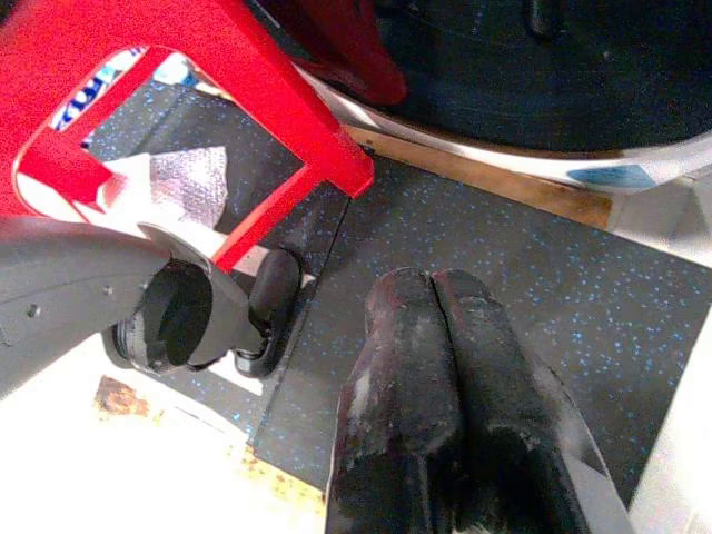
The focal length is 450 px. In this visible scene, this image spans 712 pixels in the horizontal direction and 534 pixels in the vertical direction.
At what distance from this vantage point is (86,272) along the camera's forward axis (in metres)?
0.216

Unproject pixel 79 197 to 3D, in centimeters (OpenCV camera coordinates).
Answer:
(-43.3, -10.2, 69.3)

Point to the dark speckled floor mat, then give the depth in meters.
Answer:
(534, 256), 0.605 meters

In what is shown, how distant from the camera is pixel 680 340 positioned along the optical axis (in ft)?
1.865

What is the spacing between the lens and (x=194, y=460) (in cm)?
70.5

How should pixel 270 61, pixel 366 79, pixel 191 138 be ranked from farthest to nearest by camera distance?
1. pixel 191 138
2. pixel 366 79
3. pixel 270 61

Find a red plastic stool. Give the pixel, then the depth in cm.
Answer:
(224, 78), 35.5 cm

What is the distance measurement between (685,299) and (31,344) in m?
0.678

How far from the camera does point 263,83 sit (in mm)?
383

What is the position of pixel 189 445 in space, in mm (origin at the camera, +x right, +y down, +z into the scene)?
(-262, 286, 697)

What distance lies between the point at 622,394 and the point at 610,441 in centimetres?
6.2

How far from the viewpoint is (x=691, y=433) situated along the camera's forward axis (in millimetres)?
550

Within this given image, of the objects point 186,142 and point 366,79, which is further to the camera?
point 186,142

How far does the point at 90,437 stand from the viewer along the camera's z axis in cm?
73.7

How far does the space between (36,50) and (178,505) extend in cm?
68.2

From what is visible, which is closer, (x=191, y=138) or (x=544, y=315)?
(x=544, y=315)

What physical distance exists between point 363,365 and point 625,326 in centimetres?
62.5

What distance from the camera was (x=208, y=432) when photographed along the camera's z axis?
0.664 meters

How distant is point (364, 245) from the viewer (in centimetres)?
64.5
